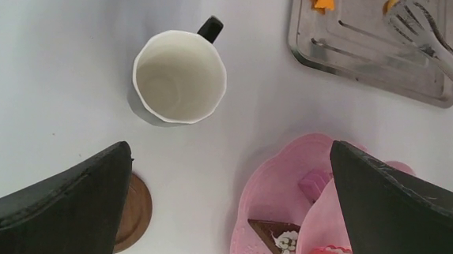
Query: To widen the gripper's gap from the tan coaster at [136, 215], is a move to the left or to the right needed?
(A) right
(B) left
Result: A
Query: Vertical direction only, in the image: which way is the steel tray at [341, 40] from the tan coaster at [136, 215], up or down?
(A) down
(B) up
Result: B
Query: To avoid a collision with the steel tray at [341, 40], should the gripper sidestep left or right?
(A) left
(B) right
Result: A
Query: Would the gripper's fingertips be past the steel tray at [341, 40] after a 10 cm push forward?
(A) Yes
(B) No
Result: B
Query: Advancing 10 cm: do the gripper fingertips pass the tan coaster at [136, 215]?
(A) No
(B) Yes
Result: B
